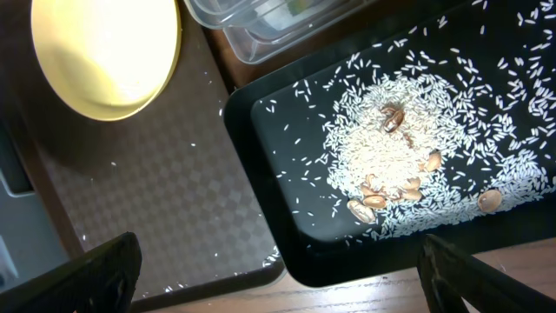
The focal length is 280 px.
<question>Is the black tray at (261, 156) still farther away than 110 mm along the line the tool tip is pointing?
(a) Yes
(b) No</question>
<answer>(a) Yes</answer>
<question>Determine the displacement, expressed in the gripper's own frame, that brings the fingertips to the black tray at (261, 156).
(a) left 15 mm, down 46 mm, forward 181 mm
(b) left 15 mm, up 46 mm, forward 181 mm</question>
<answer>(a) left 15 mm, down 46 mm, forward 181 mm</answer>
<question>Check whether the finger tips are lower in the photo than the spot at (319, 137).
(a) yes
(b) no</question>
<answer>(a) yes</answer>
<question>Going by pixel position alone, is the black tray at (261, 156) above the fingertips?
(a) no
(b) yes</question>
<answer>(b) yes</answer>
